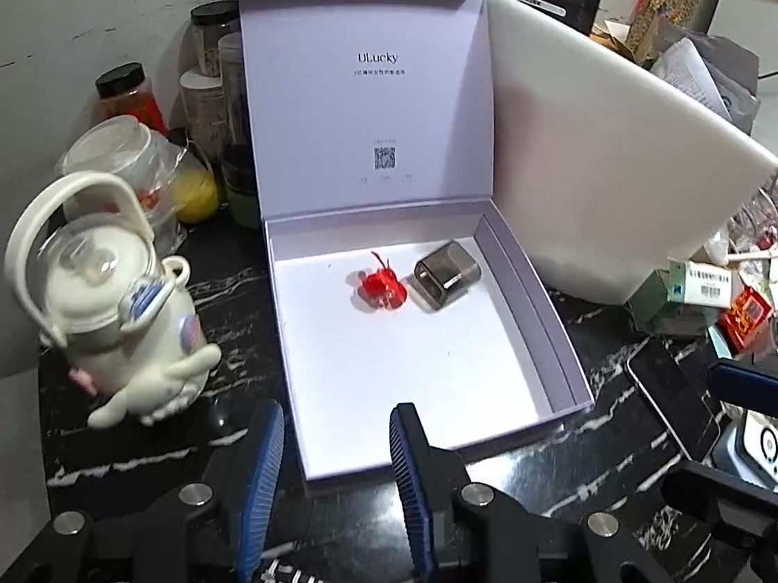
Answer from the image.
<question>On a mirror-reversed display of this view, which side of the cream kettle-shaped bottle at (118,313) would the red plastic propeller show up on, right or left?</question>
<answer>left</answer>
<question>Pulling the cream kettle-shaped bottle at (118,313) to centre it in the picture: is the leading edge its left or right side?</question>
<answer>right</answer>
<question>In a camera frame with z pointing forward, is the z-offset from the red plastic propeller to the cream kettle-shaped bottle at (118,313) negative or positive?</question>
<answer>negative</answer>
